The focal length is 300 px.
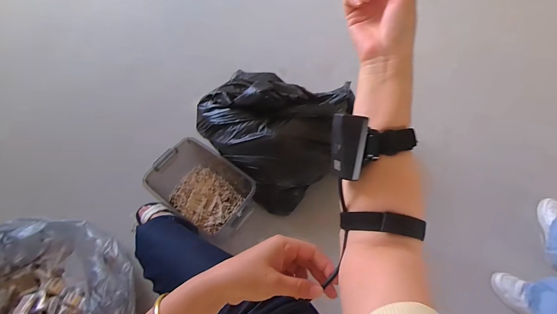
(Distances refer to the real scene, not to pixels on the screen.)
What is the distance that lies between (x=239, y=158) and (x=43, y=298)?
2.723 ft

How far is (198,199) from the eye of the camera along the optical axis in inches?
47.86

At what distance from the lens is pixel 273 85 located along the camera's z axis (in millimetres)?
1107

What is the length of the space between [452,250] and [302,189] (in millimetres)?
1101

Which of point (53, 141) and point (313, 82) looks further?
point (313, 82)

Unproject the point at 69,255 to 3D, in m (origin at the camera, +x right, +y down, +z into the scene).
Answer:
(-0.710, 0.334, 1.030)

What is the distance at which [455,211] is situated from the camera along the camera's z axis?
5.607ft

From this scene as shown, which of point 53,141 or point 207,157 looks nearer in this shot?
point 53,141

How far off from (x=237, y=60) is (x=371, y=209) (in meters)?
1.205

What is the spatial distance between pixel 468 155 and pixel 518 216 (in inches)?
14.85

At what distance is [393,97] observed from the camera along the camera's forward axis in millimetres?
346

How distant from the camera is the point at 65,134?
845mm

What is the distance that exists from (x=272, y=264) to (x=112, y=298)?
915 mm

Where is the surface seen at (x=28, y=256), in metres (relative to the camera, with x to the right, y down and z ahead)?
(-0.883, 0.351, 1.069)

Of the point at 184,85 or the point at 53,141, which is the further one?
the point at 184,85

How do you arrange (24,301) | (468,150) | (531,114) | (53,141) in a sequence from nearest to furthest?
(53,141)
(24,301)
(531,114)
(468,150)

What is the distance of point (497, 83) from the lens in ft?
5.174

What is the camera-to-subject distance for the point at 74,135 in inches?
34.24

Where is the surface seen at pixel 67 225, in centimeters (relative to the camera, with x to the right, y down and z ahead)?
(-76.8, 25.0, 110.4)

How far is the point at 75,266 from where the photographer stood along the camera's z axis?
104.9 centimetres

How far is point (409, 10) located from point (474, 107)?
5.249 feet

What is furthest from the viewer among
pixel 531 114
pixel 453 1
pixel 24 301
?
pixel 453 1

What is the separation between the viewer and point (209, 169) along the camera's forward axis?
1.258m
